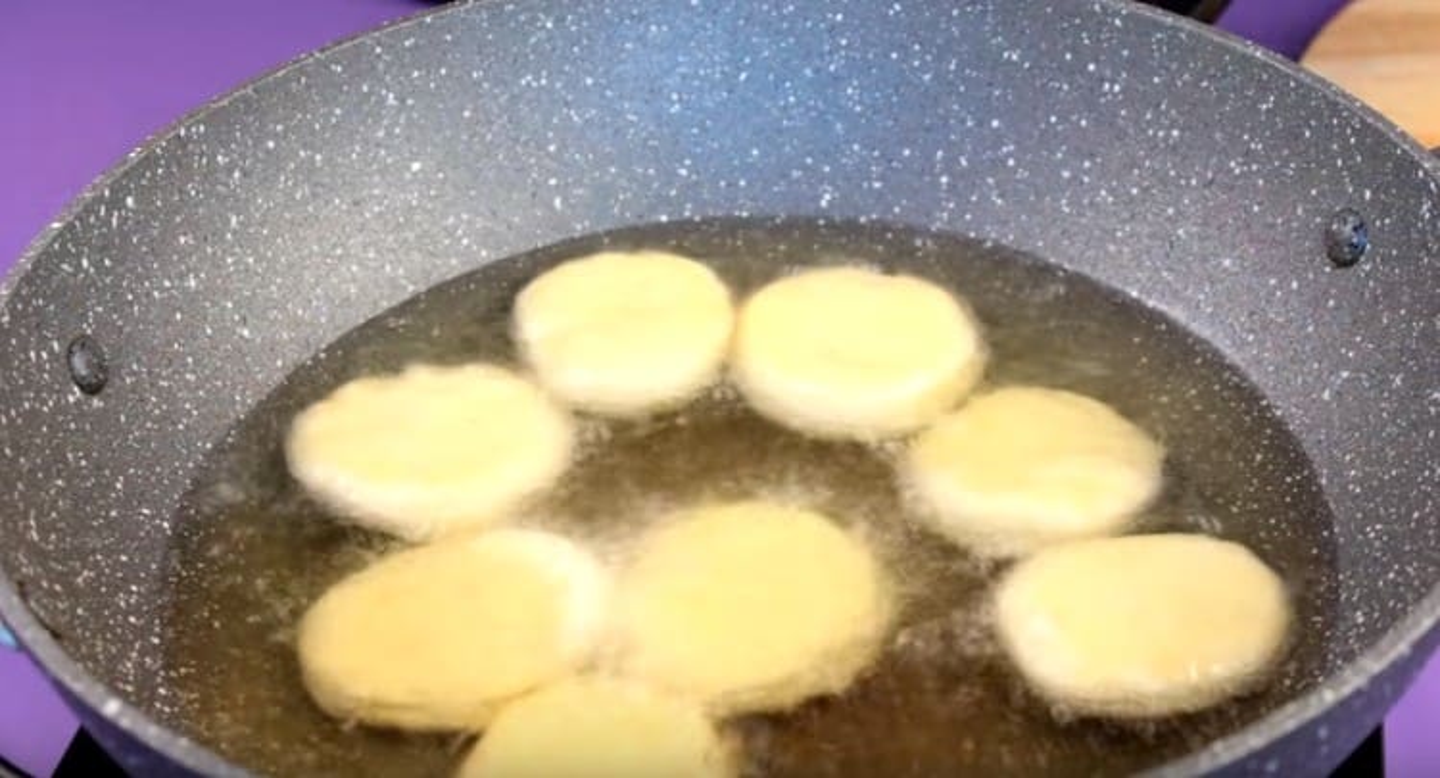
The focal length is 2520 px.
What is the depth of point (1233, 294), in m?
0.579
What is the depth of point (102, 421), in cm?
53.4
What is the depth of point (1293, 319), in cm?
56.7
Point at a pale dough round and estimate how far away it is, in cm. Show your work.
Pixel: (454, 629)
Opposite edges: (304, 675), (607, 583)
Size in the image = √((607 − 304)² + (675 − 583)²) = 317 px
Physical size ≈ 6.3 cm
Depth = focal length × physical size / size in the image = 2520 × 6.3 / 317 = 50.1 cm
